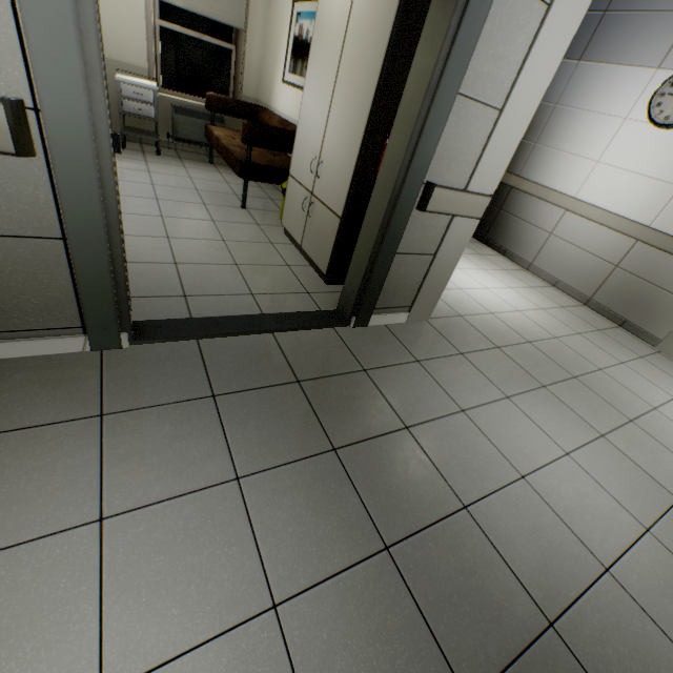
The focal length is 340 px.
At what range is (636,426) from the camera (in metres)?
2.65

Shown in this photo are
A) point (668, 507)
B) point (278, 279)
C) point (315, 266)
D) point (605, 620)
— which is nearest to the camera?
point (605, 620)

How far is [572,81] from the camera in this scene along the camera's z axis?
15.1 ft

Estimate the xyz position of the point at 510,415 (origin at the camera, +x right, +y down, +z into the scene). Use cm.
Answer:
(121, 55, 235)

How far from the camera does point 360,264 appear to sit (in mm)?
2465

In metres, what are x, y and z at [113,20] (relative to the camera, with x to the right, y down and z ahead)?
(-2.95, -4.18, 4.45)

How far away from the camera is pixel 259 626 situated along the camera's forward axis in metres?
1.12

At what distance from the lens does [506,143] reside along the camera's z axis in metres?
2.25

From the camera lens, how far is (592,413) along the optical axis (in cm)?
263

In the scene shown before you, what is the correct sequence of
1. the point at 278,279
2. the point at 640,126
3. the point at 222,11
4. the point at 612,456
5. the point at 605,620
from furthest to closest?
the point at 222,11 → the point at 640,126 → the point at 278,279 → the point at 612,456 → the point at 605,620

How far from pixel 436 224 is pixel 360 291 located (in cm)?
74

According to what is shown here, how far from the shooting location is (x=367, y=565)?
53.4 inches

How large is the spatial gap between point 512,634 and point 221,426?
1.49 m

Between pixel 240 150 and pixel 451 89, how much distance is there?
3.20 m

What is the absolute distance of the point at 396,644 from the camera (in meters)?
1.18

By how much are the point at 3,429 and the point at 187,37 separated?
6.02 m

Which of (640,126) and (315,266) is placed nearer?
(315,266)

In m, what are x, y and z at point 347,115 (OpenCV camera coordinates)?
(0.08, -1.69, 2.57)

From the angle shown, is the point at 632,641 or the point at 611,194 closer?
the point at 632,641

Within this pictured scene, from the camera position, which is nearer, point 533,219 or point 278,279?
point 278,279

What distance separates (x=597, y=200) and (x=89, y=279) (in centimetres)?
570

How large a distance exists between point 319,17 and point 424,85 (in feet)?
5.67

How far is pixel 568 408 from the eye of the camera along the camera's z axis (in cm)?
260
